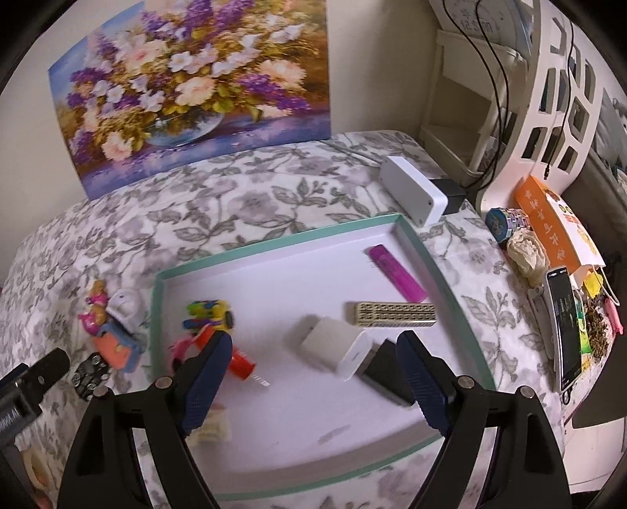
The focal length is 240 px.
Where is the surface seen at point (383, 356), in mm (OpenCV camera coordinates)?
(58, 71, 182)

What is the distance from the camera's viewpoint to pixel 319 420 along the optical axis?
0.18 meters

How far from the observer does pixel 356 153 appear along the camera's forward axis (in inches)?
14.86

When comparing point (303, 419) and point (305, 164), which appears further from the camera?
point (305, 164)

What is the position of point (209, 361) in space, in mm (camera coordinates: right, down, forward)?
(-41, 37, 85)

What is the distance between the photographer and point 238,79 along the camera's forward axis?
304 mm

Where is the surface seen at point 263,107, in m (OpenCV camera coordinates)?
(-0.088, -0.289, 0.354)

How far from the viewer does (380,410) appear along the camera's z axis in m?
0.18

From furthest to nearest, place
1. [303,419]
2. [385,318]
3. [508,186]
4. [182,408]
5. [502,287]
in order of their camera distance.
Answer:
[508,186] → [502,287] → [385,318] → [303,419] → [182,408]

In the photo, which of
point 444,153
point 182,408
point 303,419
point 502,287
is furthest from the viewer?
point 444,153

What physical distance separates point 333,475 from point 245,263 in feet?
0.75

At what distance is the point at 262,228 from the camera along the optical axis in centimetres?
29.6

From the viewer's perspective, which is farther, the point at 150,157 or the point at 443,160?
the point at 443,160

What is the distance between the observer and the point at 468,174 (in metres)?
0.37

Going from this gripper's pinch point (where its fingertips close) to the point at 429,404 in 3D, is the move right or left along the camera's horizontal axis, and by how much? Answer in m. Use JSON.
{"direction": "right", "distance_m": 0.042}

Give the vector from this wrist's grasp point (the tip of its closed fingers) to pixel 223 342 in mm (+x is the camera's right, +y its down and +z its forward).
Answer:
(-42, -3, -27)

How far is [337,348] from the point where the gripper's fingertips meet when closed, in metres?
0.05

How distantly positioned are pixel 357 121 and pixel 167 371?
1.859ft

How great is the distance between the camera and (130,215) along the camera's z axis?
327mm

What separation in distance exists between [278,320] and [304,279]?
0.169ft

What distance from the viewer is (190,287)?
248mm

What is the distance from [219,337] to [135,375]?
19.4cm

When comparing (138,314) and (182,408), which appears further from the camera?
(138,314)

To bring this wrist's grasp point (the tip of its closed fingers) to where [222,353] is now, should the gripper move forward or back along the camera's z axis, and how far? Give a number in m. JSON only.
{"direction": "back", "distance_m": 0.031}

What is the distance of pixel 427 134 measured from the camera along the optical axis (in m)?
0.47

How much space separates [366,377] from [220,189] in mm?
328
